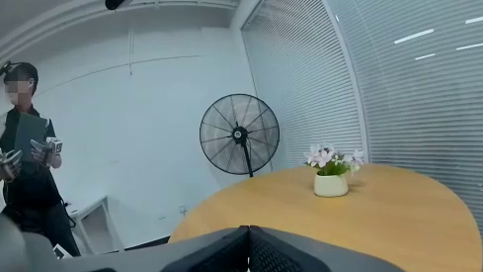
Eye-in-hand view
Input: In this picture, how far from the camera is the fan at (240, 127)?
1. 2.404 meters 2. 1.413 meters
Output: 2
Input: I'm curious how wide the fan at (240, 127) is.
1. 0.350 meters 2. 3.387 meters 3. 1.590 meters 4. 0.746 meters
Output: 4
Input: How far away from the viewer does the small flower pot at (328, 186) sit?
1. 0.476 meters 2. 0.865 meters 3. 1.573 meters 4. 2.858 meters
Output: 1
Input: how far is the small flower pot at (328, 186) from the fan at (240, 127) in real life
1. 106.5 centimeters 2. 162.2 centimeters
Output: 1
